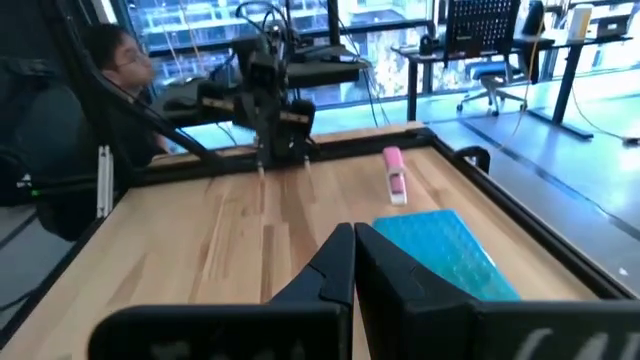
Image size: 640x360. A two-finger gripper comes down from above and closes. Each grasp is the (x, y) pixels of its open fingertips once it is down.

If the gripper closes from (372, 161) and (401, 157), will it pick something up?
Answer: No

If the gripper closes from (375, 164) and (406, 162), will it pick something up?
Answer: Yes

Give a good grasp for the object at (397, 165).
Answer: [[379, 172], [406, 170]]

